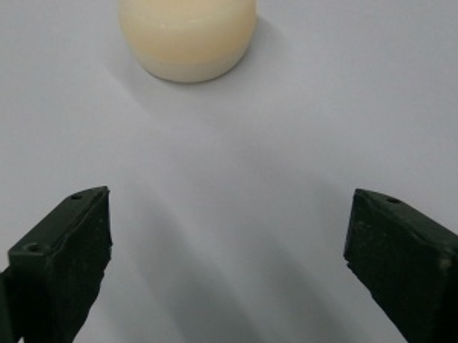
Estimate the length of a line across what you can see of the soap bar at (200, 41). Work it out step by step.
True size ≈ 5.7 cm
Opposite edges: (127, 41), (250, 41)
Size in pixels = 250 − 127 = 123 px
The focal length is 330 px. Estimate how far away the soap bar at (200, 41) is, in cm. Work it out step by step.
Depth = focal length × true size ÷ size in pixels = 330 × 5.7 ÷ 123 = 15.3 cm
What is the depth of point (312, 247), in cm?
12.6
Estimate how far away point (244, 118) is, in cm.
15.4
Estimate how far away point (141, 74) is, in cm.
17.0
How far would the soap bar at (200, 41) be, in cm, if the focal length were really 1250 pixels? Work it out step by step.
Depth = focal length × true size ÷ size in pixels = 1250 × 5.7 ÷ 123 = 57.9 cm
